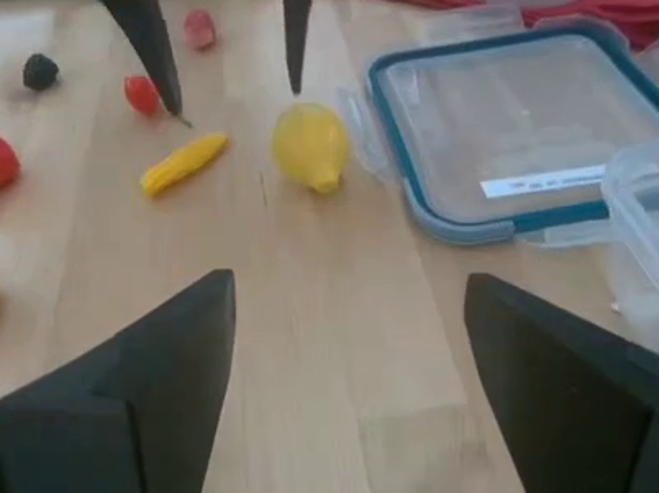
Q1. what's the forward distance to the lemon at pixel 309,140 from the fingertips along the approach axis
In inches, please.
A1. 7.4 inches.

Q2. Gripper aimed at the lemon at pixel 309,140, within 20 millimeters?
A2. Yes.

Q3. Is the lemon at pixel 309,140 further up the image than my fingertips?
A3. Yes.

